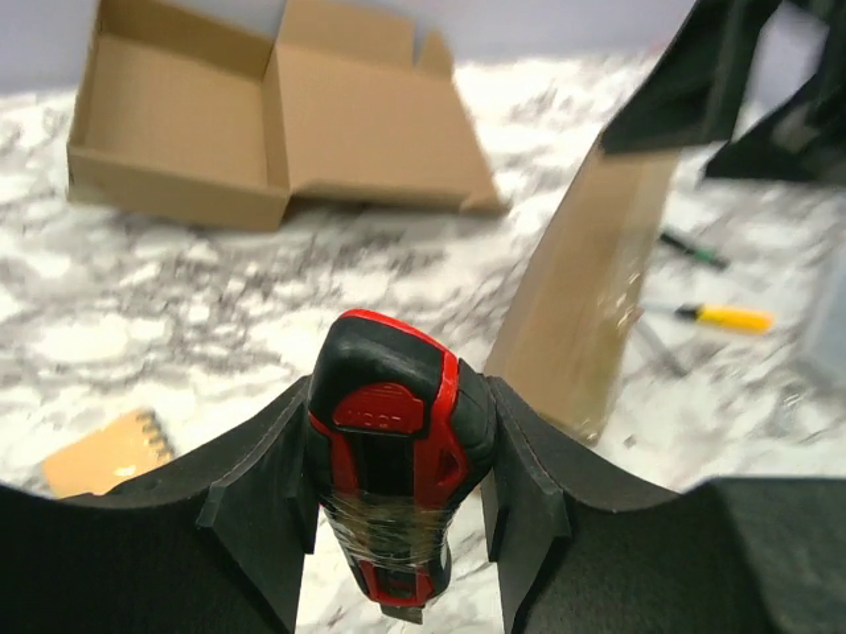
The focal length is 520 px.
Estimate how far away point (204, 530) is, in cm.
6.3
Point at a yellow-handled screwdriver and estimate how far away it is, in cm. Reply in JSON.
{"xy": [744, 320], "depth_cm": 54.8}
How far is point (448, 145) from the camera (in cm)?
62.7
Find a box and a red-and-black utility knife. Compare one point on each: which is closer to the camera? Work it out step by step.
Box: at (209, 122), depth: about 57.8 cm
Red-and-black utility knife: at (401, 412), depth: about 10.2 cm
Compare the depths: 10.2 < 57.8
Closer to the camera: red-and-black utility knife
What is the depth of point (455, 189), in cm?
57.4
